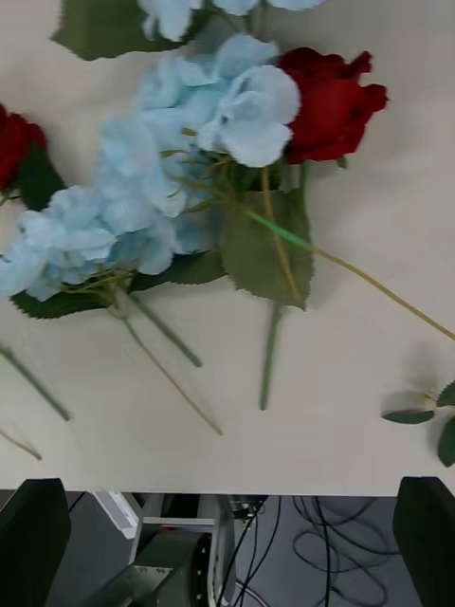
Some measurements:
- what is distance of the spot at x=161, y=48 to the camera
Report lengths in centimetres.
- 27.8 cm
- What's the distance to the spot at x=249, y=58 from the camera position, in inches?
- 9.0 in
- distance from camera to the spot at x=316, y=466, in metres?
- 0.397 m
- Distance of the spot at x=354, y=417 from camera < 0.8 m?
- Yes
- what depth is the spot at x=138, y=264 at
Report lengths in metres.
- 0.307 m
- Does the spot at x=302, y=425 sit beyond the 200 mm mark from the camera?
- Yes
